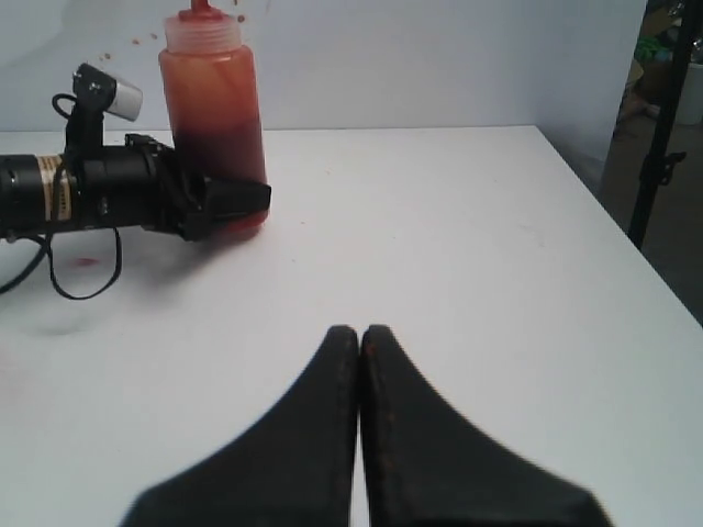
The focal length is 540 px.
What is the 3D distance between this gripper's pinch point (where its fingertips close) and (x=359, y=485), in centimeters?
18.5

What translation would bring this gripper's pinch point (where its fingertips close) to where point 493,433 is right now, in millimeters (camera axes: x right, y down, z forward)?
(81, 78, 196)

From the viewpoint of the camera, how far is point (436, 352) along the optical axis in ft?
1.212

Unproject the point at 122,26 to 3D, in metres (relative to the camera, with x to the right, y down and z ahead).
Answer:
(-0.259, -0.244, 0.621)

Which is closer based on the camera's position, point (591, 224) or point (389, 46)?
point (591, 224)

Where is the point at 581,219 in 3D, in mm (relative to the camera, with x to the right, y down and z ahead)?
(219, -21, 516)

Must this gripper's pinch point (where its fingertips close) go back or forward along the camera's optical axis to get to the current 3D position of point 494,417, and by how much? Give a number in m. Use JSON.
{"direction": "forward", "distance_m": 0.204}

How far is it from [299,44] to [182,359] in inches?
16.56

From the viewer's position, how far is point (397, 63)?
65.6 cm

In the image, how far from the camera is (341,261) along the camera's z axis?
1.504 ft

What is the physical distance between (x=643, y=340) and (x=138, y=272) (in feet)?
1.264

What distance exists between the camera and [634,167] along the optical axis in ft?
7.801

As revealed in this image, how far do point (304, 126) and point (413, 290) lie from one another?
0.353 metres

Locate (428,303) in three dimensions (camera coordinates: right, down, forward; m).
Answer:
(0.060, 0.048, 0.412)

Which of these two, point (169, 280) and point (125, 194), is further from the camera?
point (169, 280)

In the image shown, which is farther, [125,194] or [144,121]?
[144,121]

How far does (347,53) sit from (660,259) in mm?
1533

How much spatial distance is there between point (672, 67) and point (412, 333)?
20.78 inches

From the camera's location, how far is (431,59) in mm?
654

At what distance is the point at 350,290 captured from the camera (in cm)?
42.6

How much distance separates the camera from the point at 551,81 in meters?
0.665

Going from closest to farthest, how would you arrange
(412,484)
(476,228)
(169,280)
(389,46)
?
(412,484)
(169,280)
(476,228)
(389,46)

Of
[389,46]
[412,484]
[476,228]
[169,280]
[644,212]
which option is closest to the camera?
[412,484]

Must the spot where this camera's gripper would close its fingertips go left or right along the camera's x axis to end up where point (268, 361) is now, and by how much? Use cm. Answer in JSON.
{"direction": "left", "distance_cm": 5.6}

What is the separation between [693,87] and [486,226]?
2805 mm

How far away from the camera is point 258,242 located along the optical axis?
48.4 cm

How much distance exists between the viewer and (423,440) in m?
0.071
